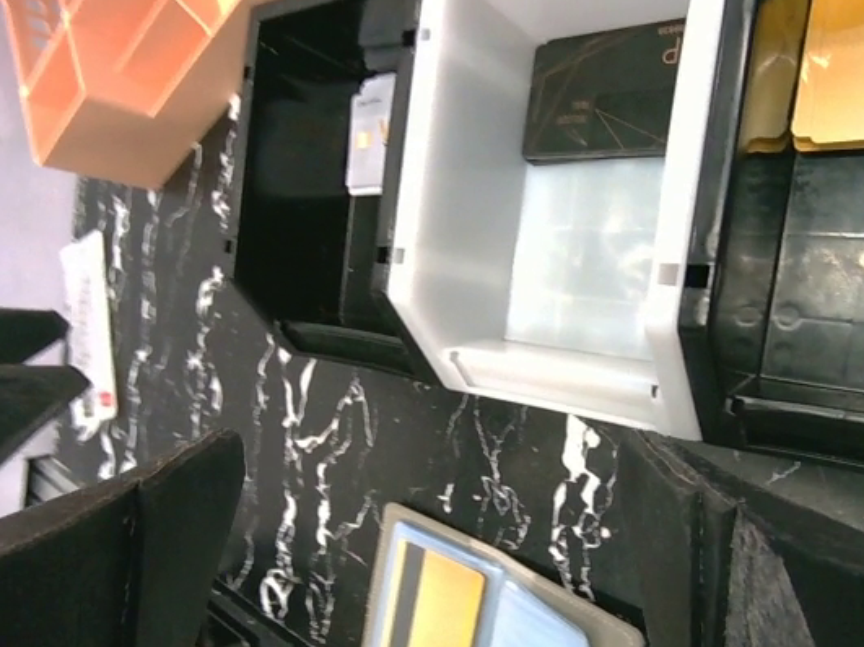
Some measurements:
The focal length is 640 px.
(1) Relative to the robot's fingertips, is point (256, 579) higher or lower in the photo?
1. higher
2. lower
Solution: 2.
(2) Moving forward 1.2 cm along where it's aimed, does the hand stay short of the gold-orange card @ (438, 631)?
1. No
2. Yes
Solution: 2.
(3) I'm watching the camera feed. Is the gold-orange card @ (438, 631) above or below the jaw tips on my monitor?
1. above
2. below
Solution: 2.
